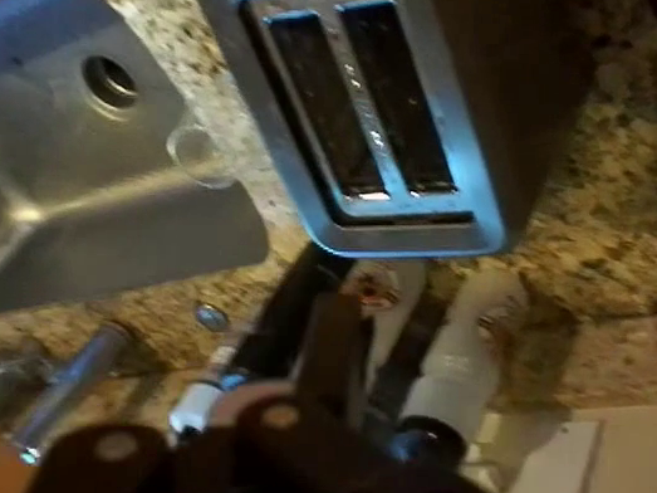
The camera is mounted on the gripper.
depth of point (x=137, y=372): 53.5 inches
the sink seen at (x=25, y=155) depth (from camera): 56.7 inches
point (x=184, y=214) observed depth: 50.1 inches
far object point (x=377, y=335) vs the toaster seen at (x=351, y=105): Point (x=377, y=335)
